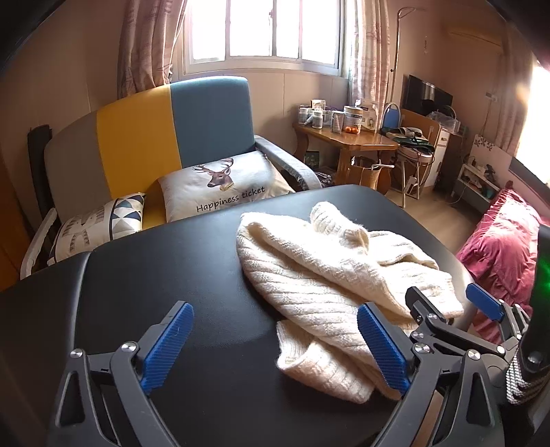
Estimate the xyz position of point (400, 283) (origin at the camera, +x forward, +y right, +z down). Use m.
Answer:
(0.291, 0.203, 0.071)

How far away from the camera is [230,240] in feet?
1.429

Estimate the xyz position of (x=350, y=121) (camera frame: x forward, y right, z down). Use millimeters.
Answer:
(1033, 440, -676)

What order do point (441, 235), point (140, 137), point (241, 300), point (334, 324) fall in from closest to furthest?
point (334, 324) < point (241, 300) < point (140, 137) < point (441, 235)

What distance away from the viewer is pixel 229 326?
0.972ft

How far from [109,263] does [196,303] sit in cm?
28.9

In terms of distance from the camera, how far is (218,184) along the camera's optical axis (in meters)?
0.807

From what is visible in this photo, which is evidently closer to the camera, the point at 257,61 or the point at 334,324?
the point at 334,324

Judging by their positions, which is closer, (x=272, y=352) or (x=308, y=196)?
(x=272, y=352)

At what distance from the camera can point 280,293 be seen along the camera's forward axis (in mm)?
294

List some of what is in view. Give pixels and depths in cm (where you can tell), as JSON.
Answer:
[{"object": "deer cushion", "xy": [220, 186], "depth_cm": 80.6}, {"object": "cream ribbed knit sweater", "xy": [320, 272], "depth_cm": 29.5}, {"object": "sofa", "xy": [165, 134], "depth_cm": 81.0}, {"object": "wooden side table", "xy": [347, 141]}, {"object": "black table", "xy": [165, 261], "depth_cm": 40.0}]

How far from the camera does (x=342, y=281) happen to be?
0.273 meters

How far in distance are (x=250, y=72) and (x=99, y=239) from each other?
47.15 inches

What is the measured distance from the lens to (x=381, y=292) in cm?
23.8

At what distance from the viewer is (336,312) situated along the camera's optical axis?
0.818 ft

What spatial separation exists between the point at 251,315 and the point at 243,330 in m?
0.028

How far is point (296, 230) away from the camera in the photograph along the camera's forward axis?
1.173 ft

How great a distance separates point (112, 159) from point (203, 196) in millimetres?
542
